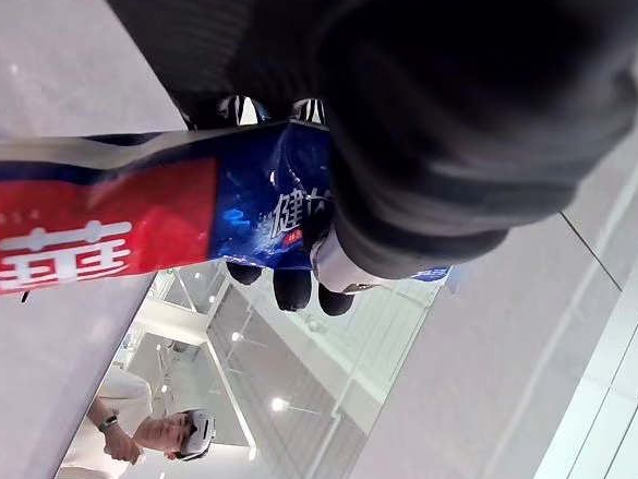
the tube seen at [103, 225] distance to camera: 3.1 inches
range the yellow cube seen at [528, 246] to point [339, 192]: Not in the image
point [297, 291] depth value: 5.6 inches
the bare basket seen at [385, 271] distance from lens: No bare basket in this image
